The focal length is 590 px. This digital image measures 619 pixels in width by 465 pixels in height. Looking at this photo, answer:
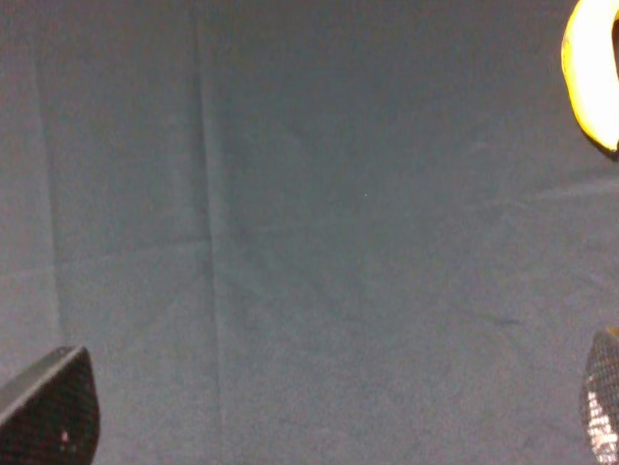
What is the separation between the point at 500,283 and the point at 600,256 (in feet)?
0.234

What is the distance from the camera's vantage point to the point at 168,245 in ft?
1.291

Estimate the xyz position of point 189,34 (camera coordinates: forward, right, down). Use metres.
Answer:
(0.494, -0.098, -0.162)

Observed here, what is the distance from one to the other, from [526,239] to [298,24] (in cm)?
25.7

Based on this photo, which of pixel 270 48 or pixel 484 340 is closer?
pixel 484 340

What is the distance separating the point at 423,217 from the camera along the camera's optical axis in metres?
0.406

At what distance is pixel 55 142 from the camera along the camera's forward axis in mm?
436

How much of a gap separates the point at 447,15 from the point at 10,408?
48.9 centimetres

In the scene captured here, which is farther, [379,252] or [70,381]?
[379,252]

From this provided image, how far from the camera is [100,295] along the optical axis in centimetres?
37.6

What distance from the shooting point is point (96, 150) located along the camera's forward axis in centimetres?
43.3

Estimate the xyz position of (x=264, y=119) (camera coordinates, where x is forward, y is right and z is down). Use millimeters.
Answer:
(449, -34, -85)

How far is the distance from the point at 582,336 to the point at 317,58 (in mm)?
283

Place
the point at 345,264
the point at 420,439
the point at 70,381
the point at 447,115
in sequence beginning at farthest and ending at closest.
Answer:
the point at 447,115 → the point at 345,264 → the point at 420,439 → the point at 70,381

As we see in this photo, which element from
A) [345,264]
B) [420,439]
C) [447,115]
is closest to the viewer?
[420,439]

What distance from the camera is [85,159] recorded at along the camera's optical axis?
0.429 meters

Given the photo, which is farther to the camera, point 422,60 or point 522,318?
point 422,60

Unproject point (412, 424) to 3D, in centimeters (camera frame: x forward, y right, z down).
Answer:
(33.6, 5.8, 10.7)

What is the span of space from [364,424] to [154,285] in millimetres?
155

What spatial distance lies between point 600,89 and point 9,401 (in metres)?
0.442

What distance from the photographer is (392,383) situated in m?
0.347

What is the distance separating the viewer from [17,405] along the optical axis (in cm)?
9.7

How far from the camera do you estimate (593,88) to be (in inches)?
17.06
